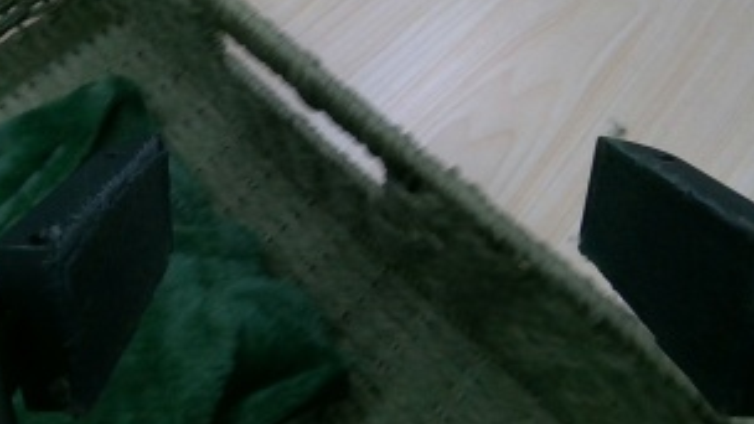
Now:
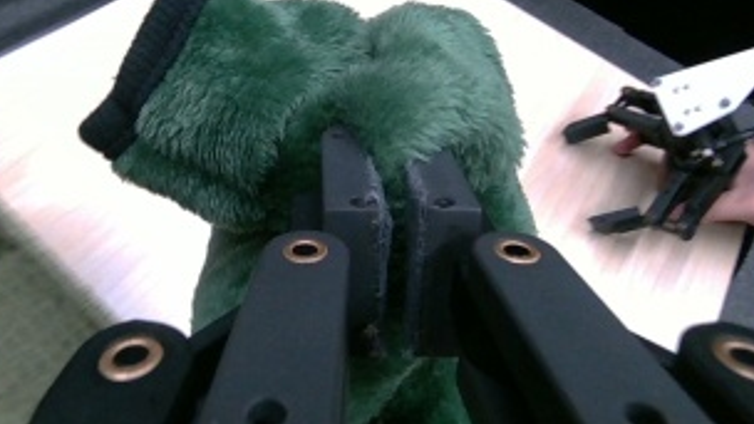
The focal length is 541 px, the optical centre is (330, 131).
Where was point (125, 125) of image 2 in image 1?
moved
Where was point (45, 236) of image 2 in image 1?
hidden
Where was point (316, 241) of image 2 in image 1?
on the gripper
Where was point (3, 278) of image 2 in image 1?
[111, 54]
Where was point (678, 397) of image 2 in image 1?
on the gripper
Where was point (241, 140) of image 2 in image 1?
moved
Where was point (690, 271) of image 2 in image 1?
out of view
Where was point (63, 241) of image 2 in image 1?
hidden
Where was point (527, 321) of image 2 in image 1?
on the gripper
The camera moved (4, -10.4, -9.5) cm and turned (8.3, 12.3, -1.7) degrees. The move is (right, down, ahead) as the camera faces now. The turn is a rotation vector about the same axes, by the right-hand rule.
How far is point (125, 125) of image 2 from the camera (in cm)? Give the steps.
In image 1: it moved, so can't triangulate
Depth by eye ≈ 11.8 cm
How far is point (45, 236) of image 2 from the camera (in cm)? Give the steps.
In image 1: hidden, so can't triangulate
Depth by eye ≈ 38.6 cm
